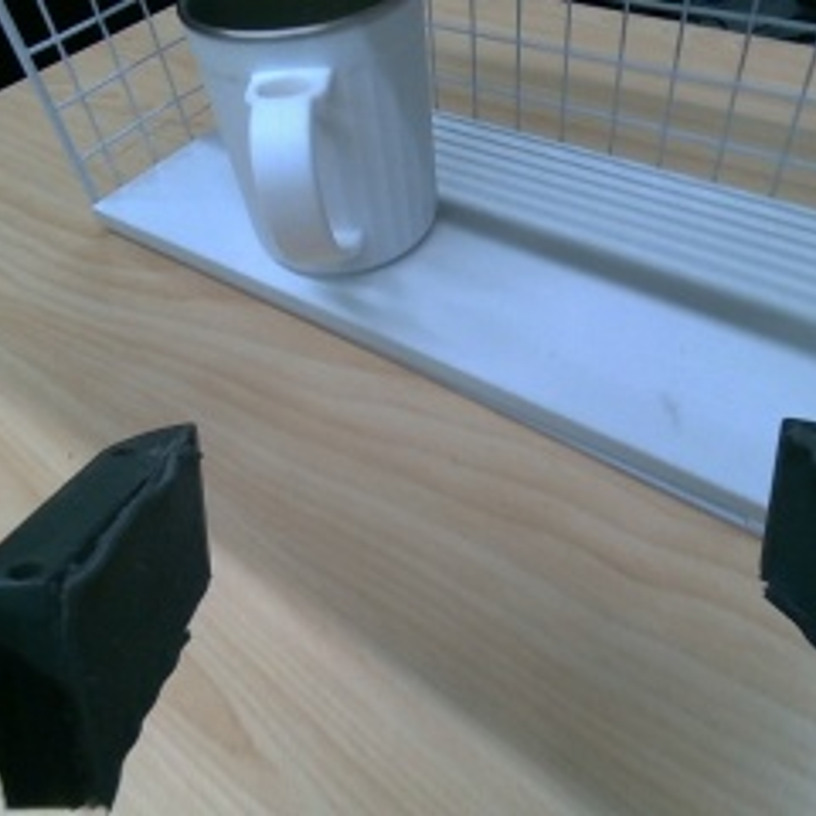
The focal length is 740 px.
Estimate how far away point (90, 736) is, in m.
0.07
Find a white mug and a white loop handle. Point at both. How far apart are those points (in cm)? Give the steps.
White mug: pixel (314, 62), depth ≈ 23.7 cm
White loop handle: pixel (283, 93), depth ≈ 23.8 cm
Difference across the image ≈ 1.4 cm
Depth difference = 23.8 − 23.7 = 0.1 cm
Distance = √(difference across the image² + depth difference²) = √(1.4² + 0.1²) = 1.4 cm
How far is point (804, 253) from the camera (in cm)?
29.4
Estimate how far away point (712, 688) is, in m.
0.20
